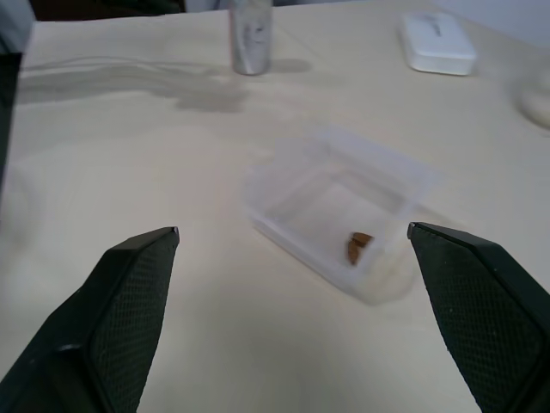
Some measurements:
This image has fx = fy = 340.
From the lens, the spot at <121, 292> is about 2.5 inches away.
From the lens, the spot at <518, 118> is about 16.6 inches away.
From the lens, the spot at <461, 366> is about 2.9 inches away.
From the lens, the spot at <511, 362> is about 2.4 inches away.
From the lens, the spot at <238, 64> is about 18.1 inches away.
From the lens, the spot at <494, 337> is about 2.6 inches away.
